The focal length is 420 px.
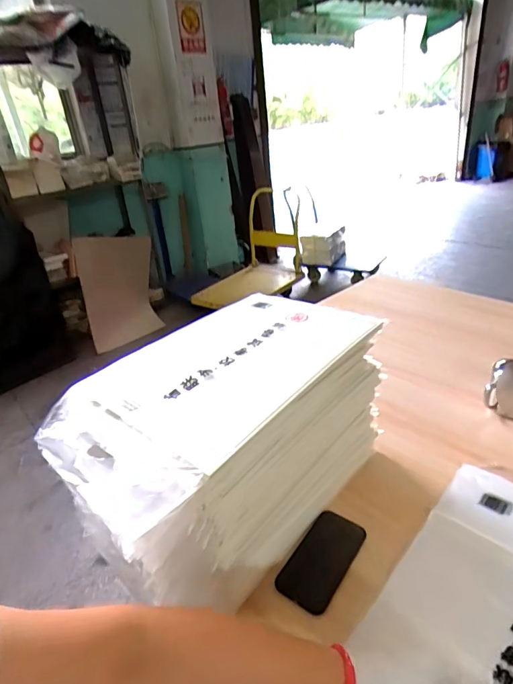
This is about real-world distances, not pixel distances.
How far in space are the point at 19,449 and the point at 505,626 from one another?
2266 mm

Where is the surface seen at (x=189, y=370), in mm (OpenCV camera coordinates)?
(-91, 38, 559)

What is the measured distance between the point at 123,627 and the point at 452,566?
1.540 ft

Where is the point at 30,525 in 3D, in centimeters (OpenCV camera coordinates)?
(-100.0, 81.3, 184.2)

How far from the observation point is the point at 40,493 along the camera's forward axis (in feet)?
6.179

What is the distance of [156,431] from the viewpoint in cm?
47.5

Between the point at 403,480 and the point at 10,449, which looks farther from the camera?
the point at 10,449

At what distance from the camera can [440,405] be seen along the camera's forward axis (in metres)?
0.896

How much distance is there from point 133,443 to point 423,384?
0.714 m

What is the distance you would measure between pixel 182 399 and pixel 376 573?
0.377 m

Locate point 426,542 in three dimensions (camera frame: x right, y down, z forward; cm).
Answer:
(25.4, 30.0, 62.3)

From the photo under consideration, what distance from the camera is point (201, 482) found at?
0.415 metres

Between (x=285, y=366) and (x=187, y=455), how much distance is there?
7.53 inches

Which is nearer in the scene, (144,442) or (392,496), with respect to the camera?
(144,442)

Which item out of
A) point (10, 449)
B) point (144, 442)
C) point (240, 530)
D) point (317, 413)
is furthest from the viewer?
point (10, 449)

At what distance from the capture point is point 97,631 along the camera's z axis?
1.033 feet

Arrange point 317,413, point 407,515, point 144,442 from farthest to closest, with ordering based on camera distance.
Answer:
point 407,515 → point 317,413 → point 144,442

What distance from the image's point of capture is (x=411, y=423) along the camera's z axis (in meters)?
0.855

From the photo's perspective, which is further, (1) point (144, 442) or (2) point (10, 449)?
(2) point (10, 449)

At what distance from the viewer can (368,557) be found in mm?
616

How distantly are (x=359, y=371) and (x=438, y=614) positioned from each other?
341mm

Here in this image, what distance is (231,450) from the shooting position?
1.424ft

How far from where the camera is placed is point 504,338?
1.073 m
